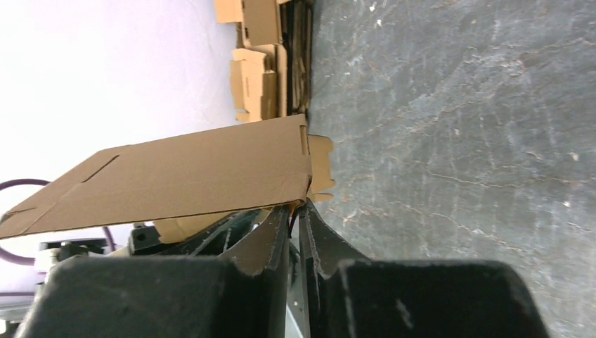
The camera is separated from the surface at column 258, row 260 by 7cm.
The scene depth at the surface at column 218, row 73 is 83cm.
The range from the camera to the surface at column 74, row 63 is 71cm.
Looking at the surface at column 154, row 236 and the surface at column 510, row 214, the camera sits closer to the surface at column 510, row 214.
The z-distance from the camera to the surface at column 370, row 27 is 33cm.
Along the camera's viewing axis, the surface at column 395, row 31 is 28cm out.
The 3D distance between the surface at column 74, row 63 and the surface at column 370, row 27 comes to 72cm.
The vector from the surface at column 258, row 260 to the surface at column 154, row 236 has a length of 24cm.
